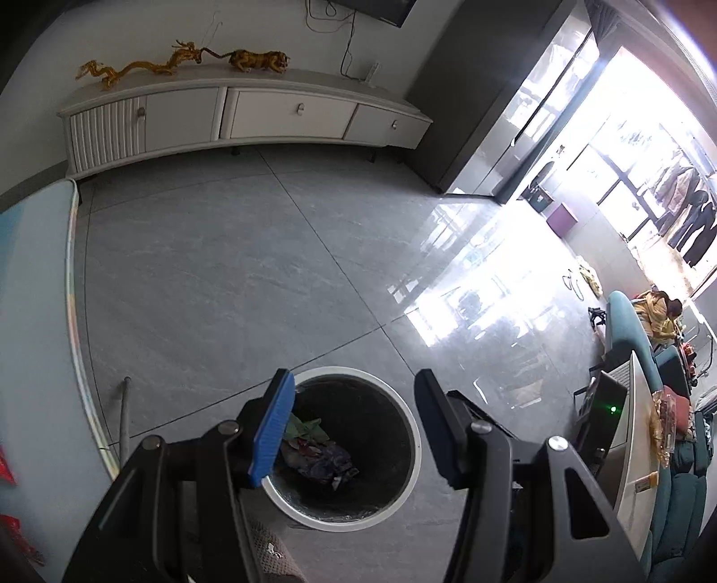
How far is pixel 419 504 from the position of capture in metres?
0.559

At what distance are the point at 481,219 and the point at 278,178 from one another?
1342 millimetres

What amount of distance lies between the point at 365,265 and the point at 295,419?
0.611 meters

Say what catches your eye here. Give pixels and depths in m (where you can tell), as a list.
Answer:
- low white table [639,449]
- white TV cabinet [242,117]: 0.815 m
- teal sofa [645,341]

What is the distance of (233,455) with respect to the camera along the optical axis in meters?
0.066

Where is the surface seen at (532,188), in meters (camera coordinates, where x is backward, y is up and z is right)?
(-2.593, 1.366, 2.140)

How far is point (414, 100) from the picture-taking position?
4.593ft

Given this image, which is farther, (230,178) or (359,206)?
(359,206)

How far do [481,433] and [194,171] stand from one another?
1.211m

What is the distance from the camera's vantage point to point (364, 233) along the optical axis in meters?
1.057

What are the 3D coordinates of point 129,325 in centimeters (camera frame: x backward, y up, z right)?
(-52.0, -5.9, -56.8)

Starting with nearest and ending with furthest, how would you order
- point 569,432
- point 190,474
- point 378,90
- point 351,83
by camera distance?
point 190,474 → point 569,432 → point 351,83 → point 378,90

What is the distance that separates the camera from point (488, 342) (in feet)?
3.294

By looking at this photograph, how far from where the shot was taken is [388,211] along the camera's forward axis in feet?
3.996

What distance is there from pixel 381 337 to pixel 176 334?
574 mm

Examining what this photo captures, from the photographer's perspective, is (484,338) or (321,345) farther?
(484,338)

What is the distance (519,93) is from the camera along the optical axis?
0.958 metres

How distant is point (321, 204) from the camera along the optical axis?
1056 millimetres
